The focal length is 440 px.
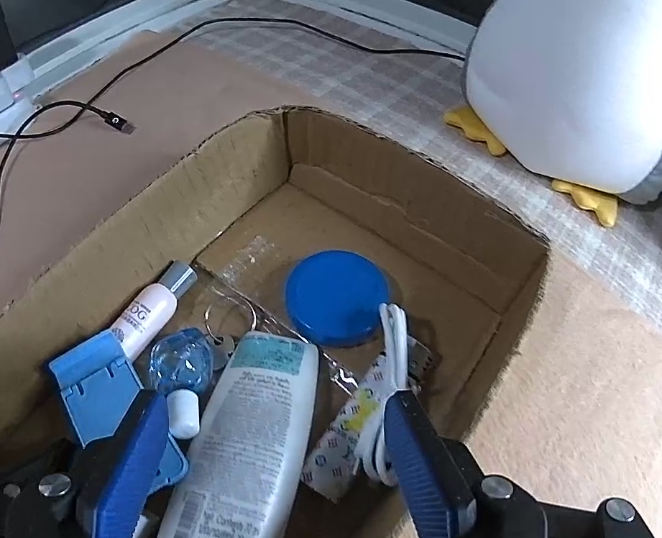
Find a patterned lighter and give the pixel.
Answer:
(345, 432)

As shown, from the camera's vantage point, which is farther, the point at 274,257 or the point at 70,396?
the point at 274,257

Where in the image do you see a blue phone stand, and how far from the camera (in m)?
(93, 382), 0.168 m

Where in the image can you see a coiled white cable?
(392,353)

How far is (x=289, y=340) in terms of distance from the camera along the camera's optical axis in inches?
7.82

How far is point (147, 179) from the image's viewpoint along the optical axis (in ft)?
0.93

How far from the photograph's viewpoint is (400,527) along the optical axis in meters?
0.11

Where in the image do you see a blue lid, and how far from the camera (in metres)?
(338, 299), 0.206 metres

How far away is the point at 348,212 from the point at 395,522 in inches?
6.86

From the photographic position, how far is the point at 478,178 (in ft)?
0.96

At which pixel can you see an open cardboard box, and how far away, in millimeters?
(158, 195), 196 millimeters

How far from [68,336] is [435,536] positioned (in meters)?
0.18

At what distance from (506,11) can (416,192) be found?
0.523 ft

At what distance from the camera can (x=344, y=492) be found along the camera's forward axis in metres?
0.16

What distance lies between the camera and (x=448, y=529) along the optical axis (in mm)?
68

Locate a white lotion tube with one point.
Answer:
[244,461]

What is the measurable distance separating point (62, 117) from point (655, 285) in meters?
0.49

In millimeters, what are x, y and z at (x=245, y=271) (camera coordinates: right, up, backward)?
(-45, -1, -231)

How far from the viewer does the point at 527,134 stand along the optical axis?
272mm

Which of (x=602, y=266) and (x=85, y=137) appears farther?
(x=85, y=137)

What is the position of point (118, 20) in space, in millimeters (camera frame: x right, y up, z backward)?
(-234, 292, -411)

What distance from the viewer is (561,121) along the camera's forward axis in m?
0.25

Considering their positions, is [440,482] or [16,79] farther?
[16,79]
